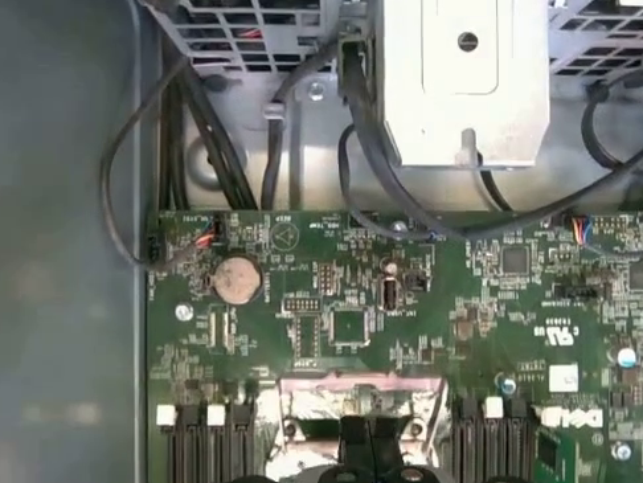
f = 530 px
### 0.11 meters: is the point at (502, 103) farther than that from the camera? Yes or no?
Yes.

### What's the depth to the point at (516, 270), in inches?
9.1

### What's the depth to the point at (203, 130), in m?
0.237

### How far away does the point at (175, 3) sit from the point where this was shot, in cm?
16.5

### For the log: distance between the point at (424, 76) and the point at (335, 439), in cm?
15.0

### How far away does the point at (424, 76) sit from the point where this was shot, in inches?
5.9

